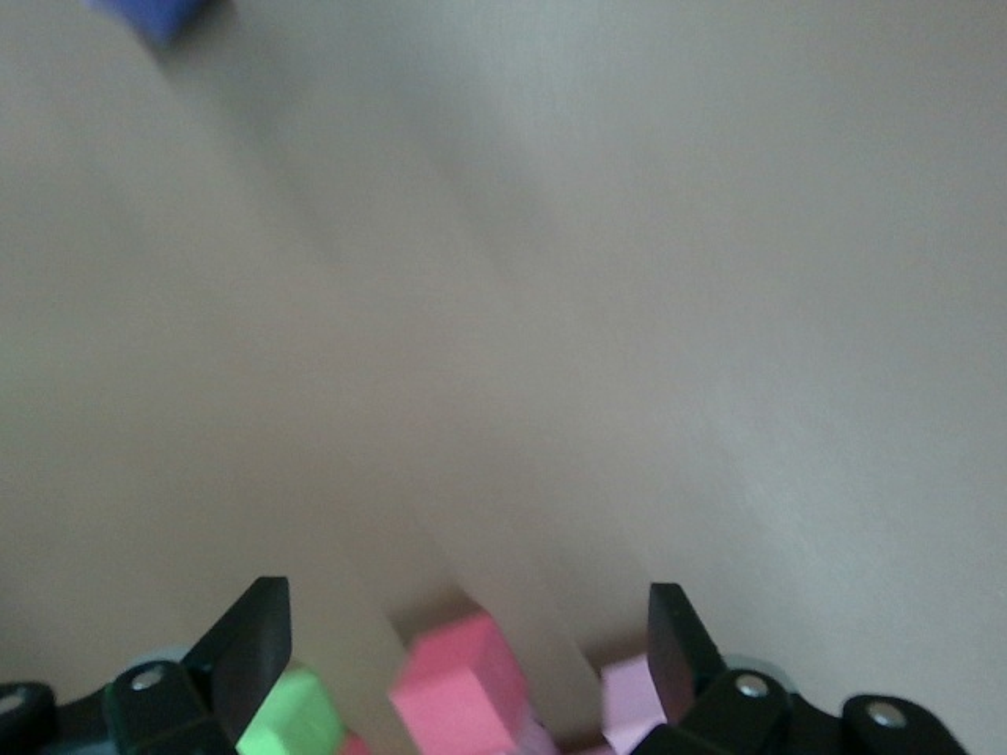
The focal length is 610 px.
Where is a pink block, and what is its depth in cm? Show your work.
Pixel: (460, 692)
Endpoints: (405, 724), (518, 668)
Size in pixels = √((518 − 405)² + (724 − 668)²) = 126 px
Physical size ≈ 8.1 cm
Distance from the camera = focal length × physical size / size in pixels = 610 × 8.1 / 126 = 39.2 cm
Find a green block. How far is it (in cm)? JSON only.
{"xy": [295, 722], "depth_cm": 41.6}
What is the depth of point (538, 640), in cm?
41.8
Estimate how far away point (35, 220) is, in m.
0.409
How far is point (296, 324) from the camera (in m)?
0.395
